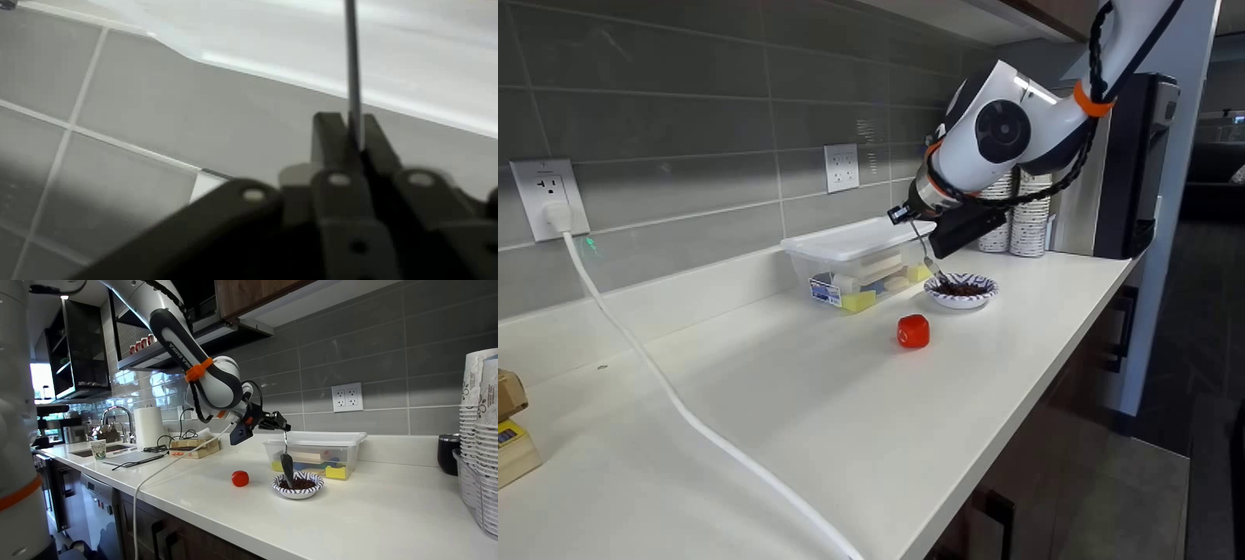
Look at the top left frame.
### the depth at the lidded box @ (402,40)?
24.0 centimetres

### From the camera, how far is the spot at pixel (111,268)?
10.0 centimetres

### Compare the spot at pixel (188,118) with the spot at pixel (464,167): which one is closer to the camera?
the spot at pixel (464,167)

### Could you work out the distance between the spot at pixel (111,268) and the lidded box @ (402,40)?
17.3 centimetres

